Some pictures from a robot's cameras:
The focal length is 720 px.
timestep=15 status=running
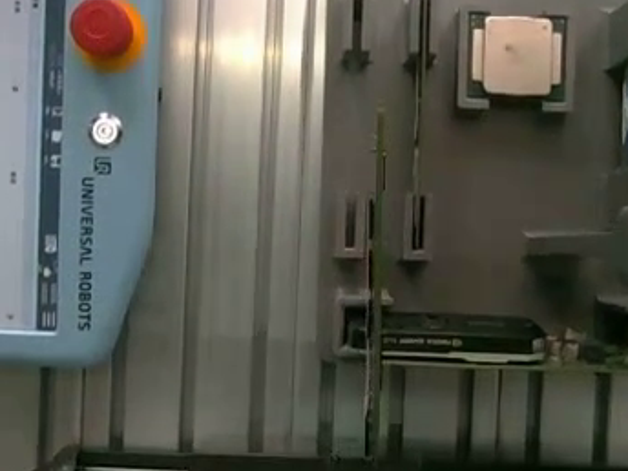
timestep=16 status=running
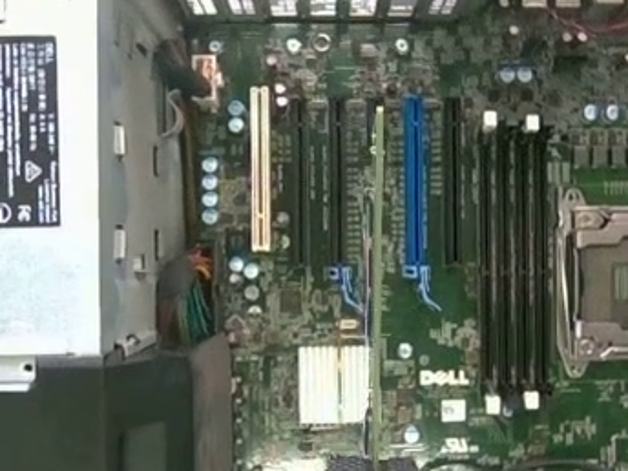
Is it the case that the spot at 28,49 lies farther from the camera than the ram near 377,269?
No.

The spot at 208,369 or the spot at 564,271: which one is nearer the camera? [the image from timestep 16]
The spot at 208,369.

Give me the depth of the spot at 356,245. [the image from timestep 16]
Roughly 38.8 centimetres.

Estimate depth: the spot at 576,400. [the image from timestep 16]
Roughly 38.4 centimetres.

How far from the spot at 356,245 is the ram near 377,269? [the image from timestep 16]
Roughly 1.7 centimetres.

